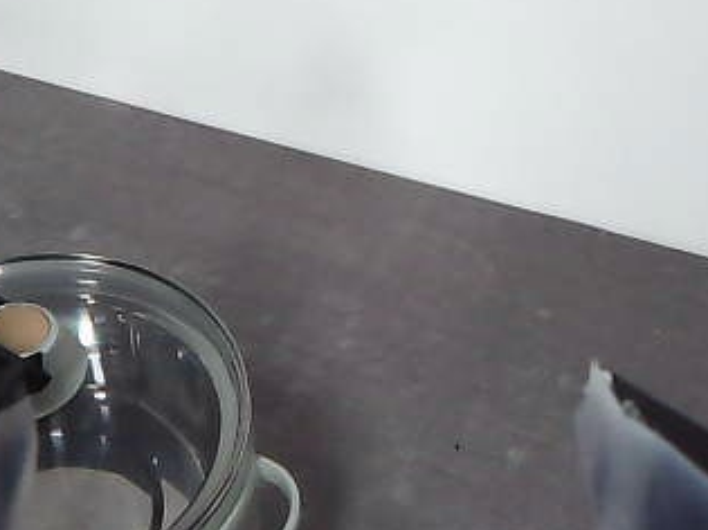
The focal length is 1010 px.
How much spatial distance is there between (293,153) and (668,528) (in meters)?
0.869

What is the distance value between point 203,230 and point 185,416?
0.288 m

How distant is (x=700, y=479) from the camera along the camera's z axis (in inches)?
4.01

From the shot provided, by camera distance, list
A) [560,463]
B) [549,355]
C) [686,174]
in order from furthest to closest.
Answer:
[686,174], [549,355], [560,463]

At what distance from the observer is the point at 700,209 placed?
86.4cm

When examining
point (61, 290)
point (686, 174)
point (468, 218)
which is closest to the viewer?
point (61, 290)

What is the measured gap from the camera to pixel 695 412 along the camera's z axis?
750mm

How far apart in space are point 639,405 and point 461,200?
0.811m

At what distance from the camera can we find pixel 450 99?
2.895 ft

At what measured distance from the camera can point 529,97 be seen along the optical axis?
855 millimetres

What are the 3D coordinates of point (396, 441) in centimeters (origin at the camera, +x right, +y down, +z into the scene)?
(2.9, 12.2, 71.4)

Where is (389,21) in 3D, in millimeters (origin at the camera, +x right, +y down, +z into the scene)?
(31, -208, 854)

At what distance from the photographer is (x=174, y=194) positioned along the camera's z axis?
900 millimetres

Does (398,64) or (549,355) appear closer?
(549,355)

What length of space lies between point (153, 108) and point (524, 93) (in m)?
0.377

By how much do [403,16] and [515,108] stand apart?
124mm

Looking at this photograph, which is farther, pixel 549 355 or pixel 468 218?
pixel 468 218

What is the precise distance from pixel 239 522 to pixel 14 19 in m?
0.669

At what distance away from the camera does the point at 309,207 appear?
0.899 meters

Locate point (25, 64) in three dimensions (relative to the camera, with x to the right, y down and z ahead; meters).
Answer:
(-0.340, -0.209, 1.028)

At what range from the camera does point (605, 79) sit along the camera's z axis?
0.821m

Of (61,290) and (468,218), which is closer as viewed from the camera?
(61,290)

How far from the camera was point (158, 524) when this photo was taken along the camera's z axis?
0.603 meters
